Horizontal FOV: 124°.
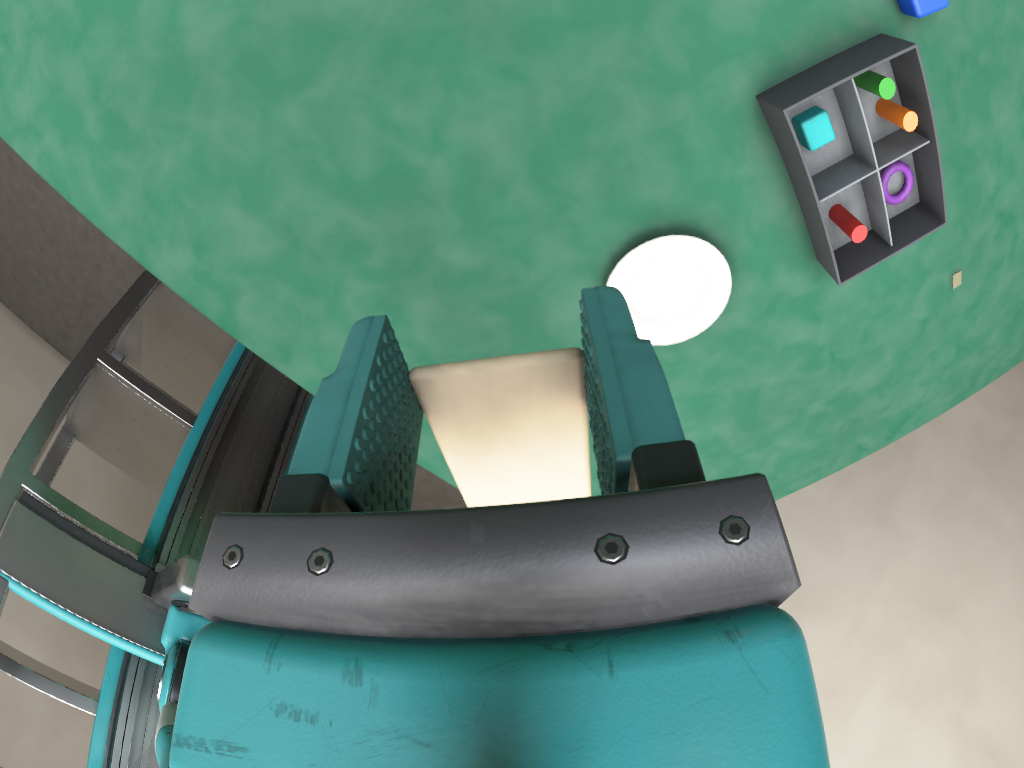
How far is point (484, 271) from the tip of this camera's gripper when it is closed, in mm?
281

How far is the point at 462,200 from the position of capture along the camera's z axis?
0.349 m

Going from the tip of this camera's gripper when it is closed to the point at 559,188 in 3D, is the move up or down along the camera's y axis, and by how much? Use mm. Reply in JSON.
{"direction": "up", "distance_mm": 143}

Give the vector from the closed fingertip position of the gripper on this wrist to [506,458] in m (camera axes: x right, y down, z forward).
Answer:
(0.003, 0.034, 0.028)

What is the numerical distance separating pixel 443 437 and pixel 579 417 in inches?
1.72

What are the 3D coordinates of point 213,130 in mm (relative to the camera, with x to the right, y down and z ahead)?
(-238, -202, 286)

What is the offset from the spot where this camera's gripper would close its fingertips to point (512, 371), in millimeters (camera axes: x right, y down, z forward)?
(5, 5, -2)

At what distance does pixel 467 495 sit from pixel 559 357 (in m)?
0.076

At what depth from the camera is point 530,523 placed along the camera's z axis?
0.065m

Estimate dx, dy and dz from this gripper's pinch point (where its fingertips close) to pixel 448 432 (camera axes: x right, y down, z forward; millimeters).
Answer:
(-15, 24, 17)

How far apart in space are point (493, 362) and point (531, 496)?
70 mm

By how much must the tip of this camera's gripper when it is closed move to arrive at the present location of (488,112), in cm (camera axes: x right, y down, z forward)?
(-1.2, -18.5, 16.7)

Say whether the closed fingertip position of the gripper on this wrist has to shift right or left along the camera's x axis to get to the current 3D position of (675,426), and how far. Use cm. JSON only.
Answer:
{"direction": "right", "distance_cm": 3.4}

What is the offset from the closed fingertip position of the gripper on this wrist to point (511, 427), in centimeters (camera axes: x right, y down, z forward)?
(0.5, 2.2, 1.6)

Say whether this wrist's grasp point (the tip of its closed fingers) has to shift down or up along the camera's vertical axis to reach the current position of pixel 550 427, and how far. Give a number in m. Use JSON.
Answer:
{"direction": "down", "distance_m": 0.022}

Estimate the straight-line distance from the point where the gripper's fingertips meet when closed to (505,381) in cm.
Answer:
0.8

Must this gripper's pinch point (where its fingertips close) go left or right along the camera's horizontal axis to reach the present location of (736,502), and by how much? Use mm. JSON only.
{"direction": "right", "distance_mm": 38}

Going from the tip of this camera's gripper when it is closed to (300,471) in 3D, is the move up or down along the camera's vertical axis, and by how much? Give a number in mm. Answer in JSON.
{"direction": "down", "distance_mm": 26}

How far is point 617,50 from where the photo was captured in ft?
0.864

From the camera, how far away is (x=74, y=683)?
16.70 inches
